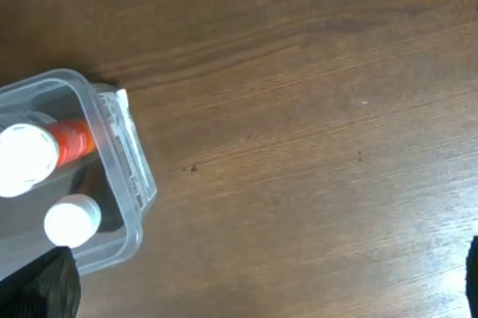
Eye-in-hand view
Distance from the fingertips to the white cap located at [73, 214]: 0.22m.
